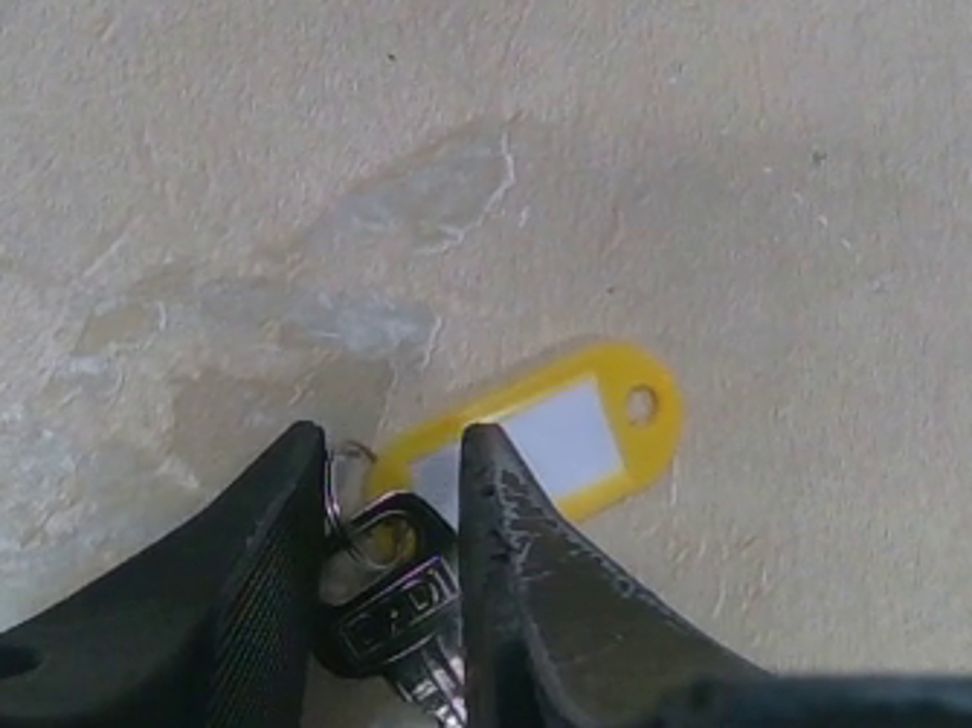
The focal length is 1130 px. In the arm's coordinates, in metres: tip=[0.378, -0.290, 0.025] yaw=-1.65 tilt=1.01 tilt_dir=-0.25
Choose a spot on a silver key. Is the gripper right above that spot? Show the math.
Silver key: at (393, 630)
Going straight down, the gripper lands at: (381, 451)
Error right in the image ≈ 0.001 m
Error up in the image ≈ -0.024 m
Image right, in the arm's axes = (cos(yaw), sin(yaw)) = (cos(-1.65), sin(-1.65)) = (-0.079, -0.997)
Image up, in the arm's axes = (-sin(yaw), cos(yaw)) = (0.997, -0.079)
Move = error right * image right + error up * image up = 0.001 * (-0.079, -0.997) + (-0.024) * (0.997, -0.079) = (-0.024, 0.001) m
Target = tip + move = (0.378, -0.290) + (-0.024, 0.001) = (0.354, -0.289) m
Distance to move = sqrt((-0.024)^2 + 0.001^2) = 0.024 m
Lined up (within 0.02 m)? 0.024 >= 0.02, so no
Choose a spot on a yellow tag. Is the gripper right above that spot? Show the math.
Yellow tag: at (593, 419)
Going straight down, the gripper lands at: (381, 451)
Error right in the image ≈ 0.031 m
Error up in the image ≈ 0.004 m
Image right, in the arm's axes = (cos(yaw), sin(yaw)) = (cos(-1.65), sin(-1.65)) = (-0.079, -0.997)
Image up, in the arm's axes = (-sin(yaw), cos(yaw)) = (0.997, -0.079)
Move = error right * image right + error up * image up = 0.031 * (-0.079, -0.997) + 0.004 * (0.997, -0.079) = (0.002, -0.031) m
Target = tip + move = (0.378, -0.290) + (0.002, -0.031) = (0.380, -0.321) m
Distance to move = sqrt(0.002^2 + (-0.031)^2) = 0.031 m
Lined up (within 0.02 m)? 0.031 >= 0.02, so no
